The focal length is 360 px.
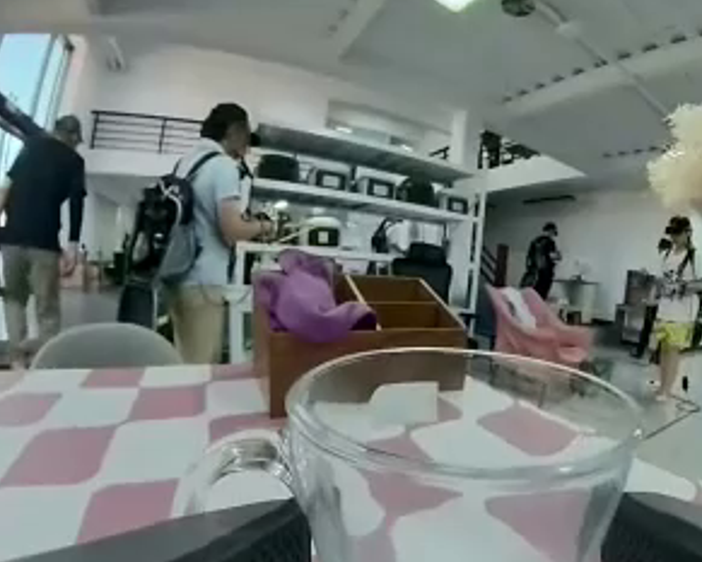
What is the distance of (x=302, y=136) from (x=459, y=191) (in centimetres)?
148.6

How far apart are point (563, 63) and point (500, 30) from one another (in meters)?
0.709

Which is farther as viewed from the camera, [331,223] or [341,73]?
[341,73]

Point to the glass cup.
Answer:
(457, 478)

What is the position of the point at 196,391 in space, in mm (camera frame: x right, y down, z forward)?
(-153, 103, 352)

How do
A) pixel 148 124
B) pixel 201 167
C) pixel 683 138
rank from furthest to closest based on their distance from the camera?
1. pixel 148 124
2. pixel 201 167
3. pixel 683 138

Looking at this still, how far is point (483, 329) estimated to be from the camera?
325.1cm

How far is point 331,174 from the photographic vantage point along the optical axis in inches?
109.42

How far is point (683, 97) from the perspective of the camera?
2340 mm

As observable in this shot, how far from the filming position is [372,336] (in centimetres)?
31.7

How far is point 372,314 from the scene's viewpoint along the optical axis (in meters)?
0.323

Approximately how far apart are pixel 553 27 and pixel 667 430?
3.208 m

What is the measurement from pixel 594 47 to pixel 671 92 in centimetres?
107.3

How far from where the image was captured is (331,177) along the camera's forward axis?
2.779 meters

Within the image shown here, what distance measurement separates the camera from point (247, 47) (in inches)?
114.96

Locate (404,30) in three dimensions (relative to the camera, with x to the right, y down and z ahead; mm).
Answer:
(324, -2102, 2780)

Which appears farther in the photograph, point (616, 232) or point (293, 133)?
point (616, 232)

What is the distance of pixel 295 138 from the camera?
274.1cm
